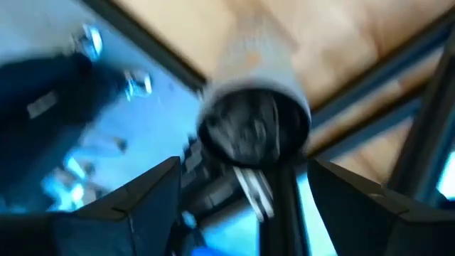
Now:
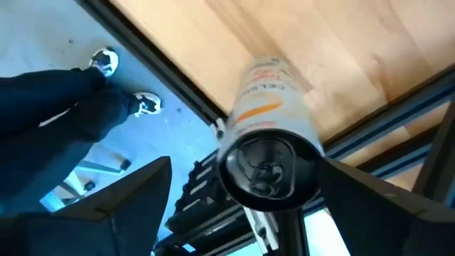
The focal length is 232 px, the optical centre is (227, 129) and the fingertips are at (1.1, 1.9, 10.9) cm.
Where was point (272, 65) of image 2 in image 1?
[255, 23]
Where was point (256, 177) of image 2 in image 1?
[239, 140]
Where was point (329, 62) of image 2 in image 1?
[317, 17]
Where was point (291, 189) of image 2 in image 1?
[277, 151]
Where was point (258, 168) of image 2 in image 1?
[241, 131]
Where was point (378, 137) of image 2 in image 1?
[370, 94]
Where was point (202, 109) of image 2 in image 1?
[190, 83]
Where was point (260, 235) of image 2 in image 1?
[255, 202]
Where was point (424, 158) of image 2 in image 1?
[414, 114]
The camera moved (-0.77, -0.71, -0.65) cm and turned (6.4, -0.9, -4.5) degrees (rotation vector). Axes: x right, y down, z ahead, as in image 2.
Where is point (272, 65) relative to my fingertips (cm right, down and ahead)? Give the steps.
Match in image 1: (255, 23)
Lens distortion: small, but the parallax is too slight for a reliable depth
Estimated depth ≈ 19.7 cm
Right of the camera = (x - centre x) × depth / focal length = (272 - 227) × 19.7 / 232 = 3.8 cm
Down from the camera = (y - centre y) × depth / focal length = (65 - 129) × 19.7 / 232 = -5.4 cm
From the fingertips = (right, down, depth) - fingertips = (3.8, -5.4, 19.7) - (1.1, 1.9, 10.9) = (2.7, -7.3, 8.8) cm
Would the fingertips close on that exact spot? no
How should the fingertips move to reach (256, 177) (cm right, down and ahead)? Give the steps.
Match in image 1: (239, 140)
Lens distortion: small
Without the rotation = (239, 140) rotated by (-6.4, 0.9, 4.5) degrees = (241, 167)
Parallax in x = 241 - 256 = -15 px
Pixels from centre = 241 - 227 = 14 px
Depth = (focal length × move right - pixels from centre × move ahead) / parallax = (232 × (-0.77) - 14 × (-0.65)) / (-15) = (-178.64 - (-9.1)) / (-15) = -169.54 / (-15) = 11.3 cm
Right of the camera = (x - centre x) × depth / focal length = (256 - 227) × 11.3 / 232 = 1.4 cm
Down from the camera = (y - centre y) × depth / focal length = (177 - 129) × 11.3 / 232 = 2.3 cm
From the fingertips = (right, down, depth) - fingertips = (1.4, 2.3, 11.3) - (1.1, 1.9, 10.9) = (0.3, 0.4, 0.4) cm
Would the fingertips close on that exact spot? yes
